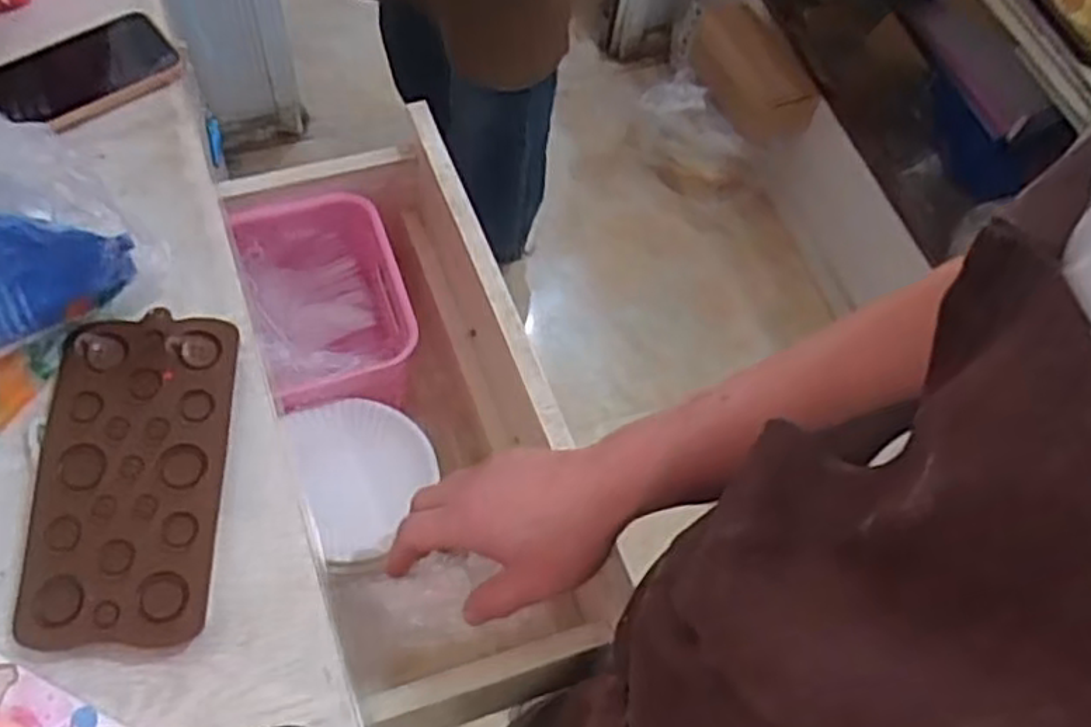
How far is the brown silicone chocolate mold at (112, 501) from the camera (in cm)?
53.7
